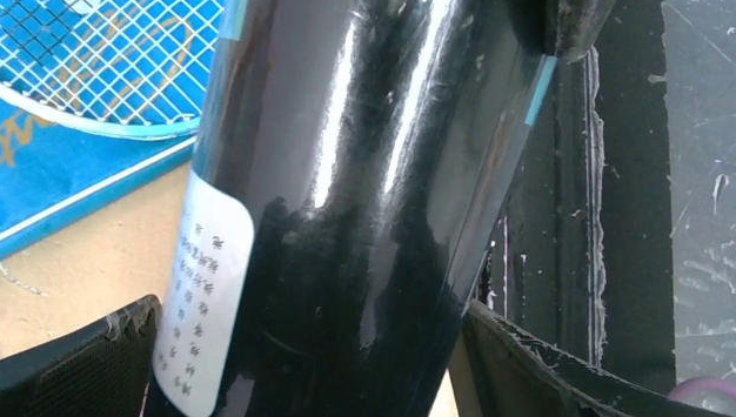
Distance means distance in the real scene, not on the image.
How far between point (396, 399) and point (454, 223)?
0.107ft

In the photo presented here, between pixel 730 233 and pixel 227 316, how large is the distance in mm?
329

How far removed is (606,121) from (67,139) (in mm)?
296

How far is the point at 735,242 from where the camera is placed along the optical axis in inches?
12.13

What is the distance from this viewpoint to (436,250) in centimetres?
8.2

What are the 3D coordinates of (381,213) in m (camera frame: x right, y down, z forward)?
(0.002, 0.001, 0.077)

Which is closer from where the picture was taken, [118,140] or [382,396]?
[382,396]

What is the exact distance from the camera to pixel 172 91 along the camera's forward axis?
0.821ft

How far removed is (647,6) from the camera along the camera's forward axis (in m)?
0.32

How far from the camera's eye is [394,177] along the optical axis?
0.08 meters

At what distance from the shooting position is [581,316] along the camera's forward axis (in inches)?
11.26

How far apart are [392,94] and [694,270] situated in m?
0.30

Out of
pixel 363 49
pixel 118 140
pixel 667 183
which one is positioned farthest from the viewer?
pixel 667 183

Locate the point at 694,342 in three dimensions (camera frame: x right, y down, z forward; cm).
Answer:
(18.5, 7.6, 29.3)

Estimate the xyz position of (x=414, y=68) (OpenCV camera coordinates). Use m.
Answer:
(0.006, -0.020, 0.073)

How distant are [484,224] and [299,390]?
0.04 meters

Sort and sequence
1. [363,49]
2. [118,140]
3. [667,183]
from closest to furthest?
[363,49] < [118,140] < [667,183]

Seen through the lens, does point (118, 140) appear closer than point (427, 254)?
No

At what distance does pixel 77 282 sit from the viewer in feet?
0.80

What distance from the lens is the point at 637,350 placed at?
11.27 inches

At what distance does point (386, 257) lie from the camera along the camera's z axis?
0.257 ft

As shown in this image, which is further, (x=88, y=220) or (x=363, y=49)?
(x=88, y=220)

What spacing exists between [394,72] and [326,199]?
21mm
